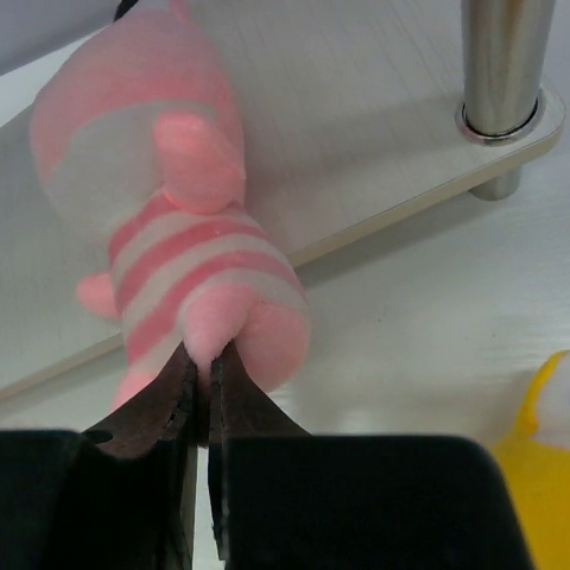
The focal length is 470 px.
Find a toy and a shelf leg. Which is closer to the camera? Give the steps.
Toy: pixel (176, 225), depth ≈ 16.9 cm
Shelf leg: pixel (502, 59), depth ≈ 14.8 cm
Comparison: 14.8 < 16.9
Closer to the camera: shelf leg
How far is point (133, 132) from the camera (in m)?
0.168
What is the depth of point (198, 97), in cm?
16.9
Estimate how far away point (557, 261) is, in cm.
22.6
